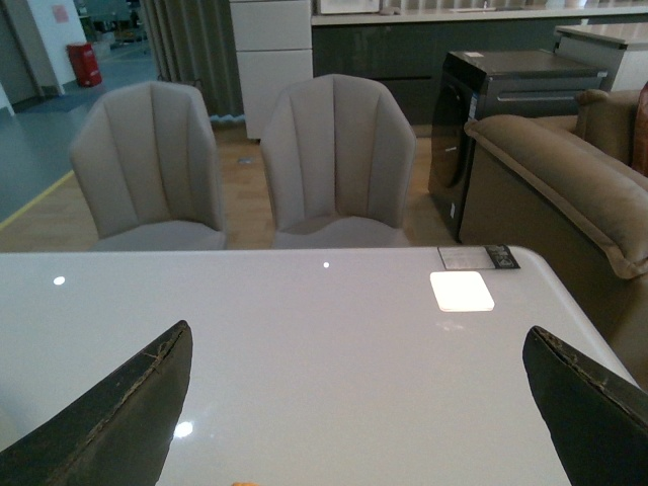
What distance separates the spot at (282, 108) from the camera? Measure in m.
Approximately 1.161 m.
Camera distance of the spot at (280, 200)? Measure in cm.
Approximately 127.1 cm.
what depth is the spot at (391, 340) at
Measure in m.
Approximately 0.589 m.
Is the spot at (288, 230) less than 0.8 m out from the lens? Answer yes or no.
No.
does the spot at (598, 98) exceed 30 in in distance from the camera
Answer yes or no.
Yes.
